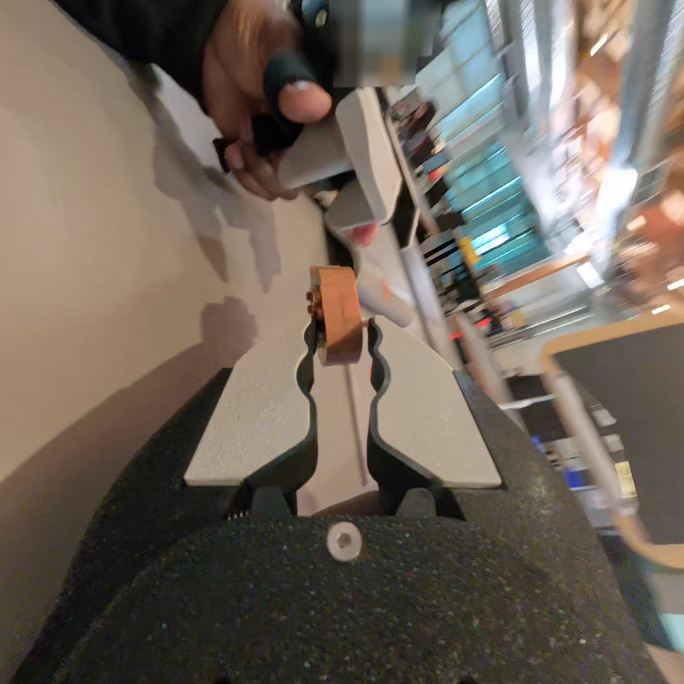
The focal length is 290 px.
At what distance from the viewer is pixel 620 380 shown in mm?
468

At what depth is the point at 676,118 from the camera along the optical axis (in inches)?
132.45

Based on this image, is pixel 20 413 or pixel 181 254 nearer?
pixel 20 413

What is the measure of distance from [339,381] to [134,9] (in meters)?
0.269

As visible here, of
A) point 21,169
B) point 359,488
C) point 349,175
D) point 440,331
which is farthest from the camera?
point 440,331

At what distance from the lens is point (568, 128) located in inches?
191.99

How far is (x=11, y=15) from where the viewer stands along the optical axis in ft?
0.477

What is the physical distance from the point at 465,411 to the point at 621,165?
4.980 meters

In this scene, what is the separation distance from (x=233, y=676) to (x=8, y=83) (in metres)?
0.232

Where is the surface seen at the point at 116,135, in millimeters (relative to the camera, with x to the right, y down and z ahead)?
(-130, -119, 168)

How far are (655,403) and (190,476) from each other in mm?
636

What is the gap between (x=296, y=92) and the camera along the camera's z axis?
5.19 inches

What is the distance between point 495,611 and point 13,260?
177 mm

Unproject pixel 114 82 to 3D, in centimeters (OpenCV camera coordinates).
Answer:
(-14.2, -16.3, 18.2)

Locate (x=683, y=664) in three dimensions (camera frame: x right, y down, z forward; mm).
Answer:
(1279, 1207, 1096)

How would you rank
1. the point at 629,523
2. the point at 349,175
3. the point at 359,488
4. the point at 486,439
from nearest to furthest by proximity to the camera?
the point at 486,439
the point at 349,175
the point at 359,488
the point at 629,523

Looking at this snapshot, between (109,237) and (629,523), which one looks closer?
(109,237)

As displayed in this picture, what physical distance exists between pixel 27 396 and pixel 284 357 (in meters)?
0.090

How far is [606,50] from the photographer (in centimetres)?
357.7

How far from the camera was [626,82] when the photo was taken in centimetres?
261.4

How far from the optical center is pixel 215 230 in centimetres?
20.3

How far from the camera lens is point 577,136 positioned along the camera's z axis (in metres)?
4.837

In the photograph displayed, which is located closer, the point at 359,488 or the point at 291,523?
the point at 291,523
